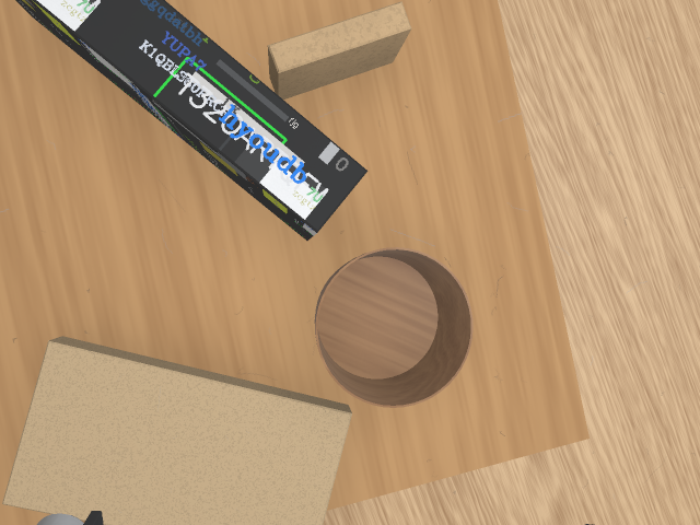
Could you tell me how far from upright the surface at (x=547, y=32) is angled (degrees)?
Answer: 90
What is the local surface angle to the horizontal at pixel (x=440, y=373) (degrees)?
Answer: 87
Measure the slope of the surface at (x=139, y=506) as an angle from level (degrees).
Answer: 0
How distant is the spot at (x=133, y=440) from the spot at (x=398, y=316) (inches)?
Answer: 6
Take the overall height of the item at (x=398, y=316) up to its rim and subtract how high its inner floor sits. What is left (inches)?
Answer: 2
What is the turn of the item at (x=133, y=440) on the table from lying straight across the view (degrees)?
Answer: 15
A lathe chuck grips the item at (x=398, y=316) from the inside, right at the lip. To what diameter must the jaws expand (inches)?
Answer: 3
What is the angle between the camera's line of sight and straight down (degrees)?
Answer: 7
